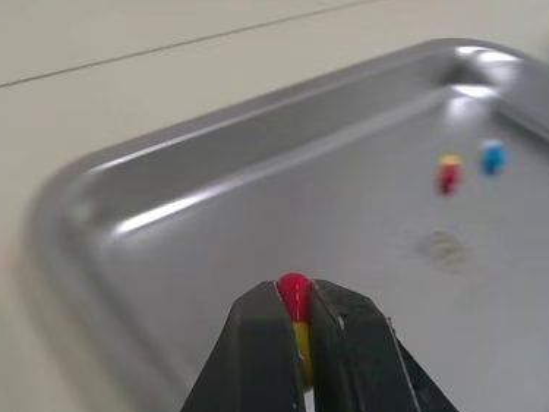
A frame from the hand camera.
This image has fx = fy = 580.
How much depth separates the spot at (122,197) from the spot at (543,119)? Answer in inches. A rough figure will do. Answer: approx. 4 in
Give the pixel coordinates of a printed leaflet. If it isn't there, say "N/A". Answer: N/A
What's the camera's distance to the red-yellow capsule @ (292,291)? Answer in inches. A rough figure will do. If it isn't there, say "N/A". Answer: approx. 4 in
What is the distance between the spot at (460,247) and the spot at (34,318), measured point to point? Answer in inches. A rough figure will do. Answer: approx. 7 in
